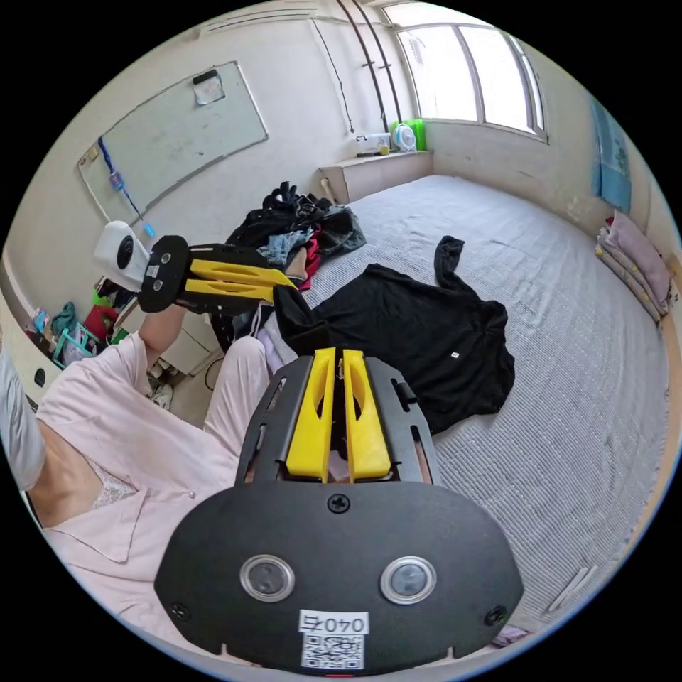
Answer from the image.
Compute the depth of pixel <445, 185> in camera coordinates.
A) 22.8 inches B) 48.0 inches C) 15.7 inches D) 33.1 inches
B)
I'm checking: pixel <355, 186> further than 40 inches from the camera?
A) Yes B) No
A)
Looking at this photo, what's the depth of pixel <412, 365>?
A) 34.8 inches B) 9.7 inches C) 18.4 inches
C)
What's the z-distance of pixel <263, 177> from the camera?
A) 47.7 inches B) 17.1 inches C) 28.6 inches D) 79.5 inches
A)
